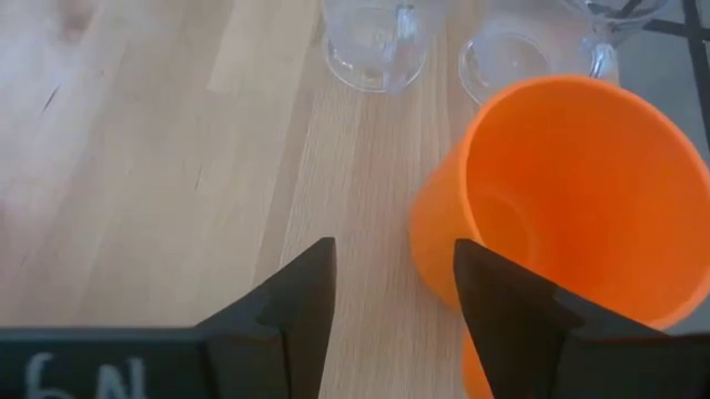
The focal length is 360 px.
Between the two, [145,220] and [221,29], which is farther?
[221,29]

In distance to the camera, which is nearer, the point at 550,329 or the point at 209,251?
the point at 550,329

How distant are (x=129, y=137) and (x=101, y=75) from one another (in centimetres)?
8.0

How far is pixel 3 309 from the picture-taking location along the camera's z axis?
0.296 m

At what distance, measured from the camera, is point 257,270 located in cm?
32.4

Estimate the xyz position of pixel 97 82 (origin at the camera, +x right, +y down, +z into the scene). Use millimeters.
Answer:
(-265, -120, 364)

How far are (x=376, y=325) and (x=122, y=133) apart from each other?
0.307 meters

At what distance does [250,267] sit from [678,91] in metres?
1.812

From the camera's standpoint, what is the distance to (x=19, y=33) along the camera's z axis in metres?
0.372

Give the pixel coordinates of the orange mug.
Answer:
(566, 200)

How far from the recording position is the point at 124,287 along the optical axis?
1.016 feet

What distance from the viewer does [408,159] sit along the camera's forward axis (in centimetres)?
37.1

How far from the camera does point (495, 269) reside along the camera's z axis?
0.082 metres

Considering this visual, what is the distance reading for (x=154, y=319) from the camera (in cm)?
30.4

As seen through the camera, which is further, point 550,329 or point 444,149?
point 444,149

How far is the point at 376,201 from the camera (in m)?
0.355

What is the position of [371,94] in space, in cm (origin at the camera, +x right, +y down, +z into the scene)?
(1.7, -11.3, 38.9)

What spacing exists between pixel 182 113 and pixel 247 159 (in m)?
0.085
